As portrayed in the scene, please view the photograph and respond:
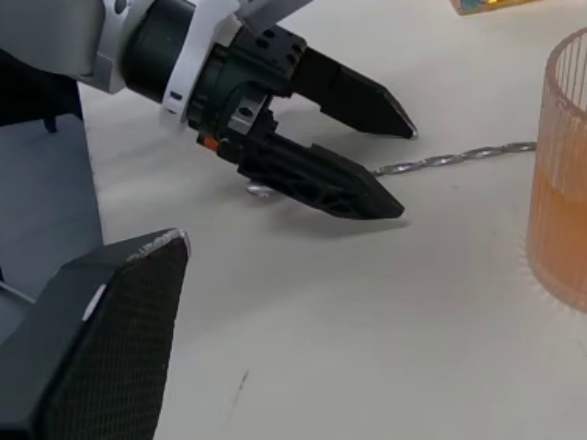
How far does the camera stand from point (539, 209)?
232 millimetres

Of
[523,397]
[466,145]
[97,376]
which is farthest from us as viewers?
[466,145]

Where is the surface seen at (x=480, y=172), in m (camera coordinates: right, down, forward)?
(0.091, -0.024, 0.295)

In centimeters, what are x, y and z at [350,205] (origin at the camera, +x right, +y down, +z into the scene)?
(2.6, -0.7, 27.5)

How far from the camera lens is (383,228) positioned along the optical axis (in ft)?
0.92

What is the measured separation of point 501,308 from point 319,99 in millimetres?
140

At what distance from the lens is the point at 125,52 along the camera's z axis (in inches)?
10.68

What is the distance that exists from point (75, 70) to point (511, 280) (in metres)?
0.21

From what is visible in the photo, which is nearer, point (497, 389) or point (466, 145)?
point (497, 389)

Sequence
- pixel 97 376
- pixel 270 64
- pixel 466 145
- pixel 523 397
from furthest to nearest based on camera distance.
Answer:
pixel 466 145, pixel 270 64, pixel 523 397, pixel 97 376

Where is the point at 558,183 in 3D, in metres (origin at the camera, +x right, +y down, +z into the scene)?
(0.094, -0.013, 0.211)

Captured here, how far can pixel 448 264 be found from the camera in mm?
263

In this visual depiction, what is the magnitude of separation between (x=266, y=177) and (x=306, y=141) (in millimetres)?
63

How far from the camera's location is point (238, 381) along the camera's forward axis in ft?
0.80

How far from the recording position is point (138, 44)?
0.881 feet

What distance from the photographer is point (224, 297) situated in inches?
10.66

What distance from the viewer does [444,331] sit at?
242mm

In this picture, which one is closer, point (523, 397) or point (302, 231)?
point (523, 397)

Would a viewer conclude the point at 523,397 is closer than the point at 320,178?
Yes

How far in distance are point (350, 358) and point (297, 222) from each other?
7.7 cm

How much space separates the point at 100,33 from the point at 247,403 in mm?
165

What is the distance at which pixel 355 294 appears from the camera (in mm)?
261

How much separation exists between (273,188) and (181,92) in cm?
5.8
